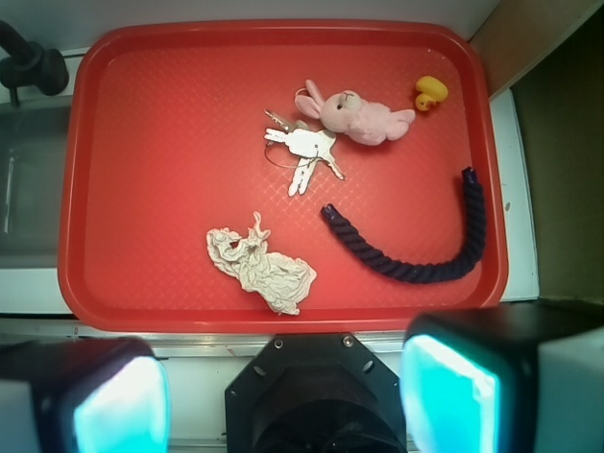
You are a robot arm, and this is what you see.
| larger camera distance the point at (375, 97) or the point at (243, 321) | The point at (375, 97) |
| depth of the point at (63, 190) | 28cm |
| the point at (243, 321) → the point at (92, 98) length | 28cm |
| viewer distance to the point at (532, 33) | 26cm |
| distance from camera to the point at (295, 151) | 31cm |
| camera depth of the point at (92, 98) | 31cm |
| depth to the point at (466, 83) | 34cm |
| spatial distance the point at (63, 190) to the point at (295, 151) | 23cm |
